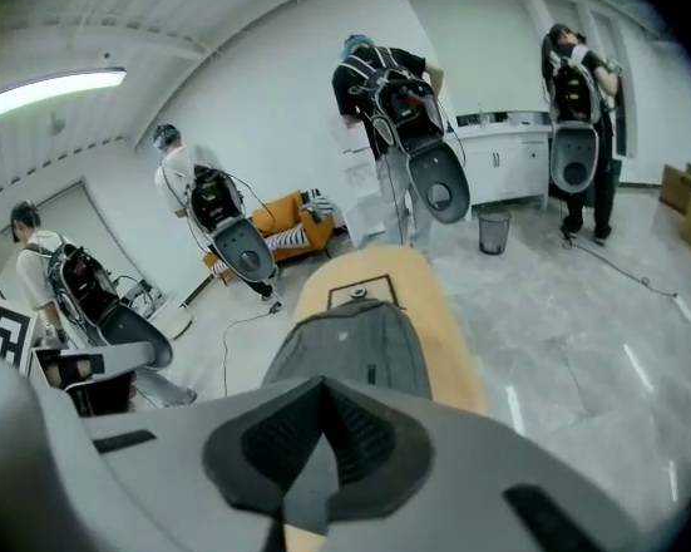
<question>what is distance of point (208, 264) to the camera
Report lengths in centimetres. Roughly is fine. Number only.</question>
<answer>193</answer>
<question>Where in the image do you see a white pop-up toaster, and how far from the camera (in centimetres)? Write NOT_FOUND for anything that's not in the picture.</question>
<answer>NOT_FOUND</answer>
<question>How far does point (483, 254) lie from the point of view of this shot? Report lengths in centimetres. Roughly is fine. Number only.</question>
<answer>109</answer>
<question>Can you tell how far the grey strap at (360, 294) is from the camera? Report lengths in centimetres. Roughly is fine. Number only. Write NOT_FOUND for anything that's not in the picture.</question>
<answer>55</answer>
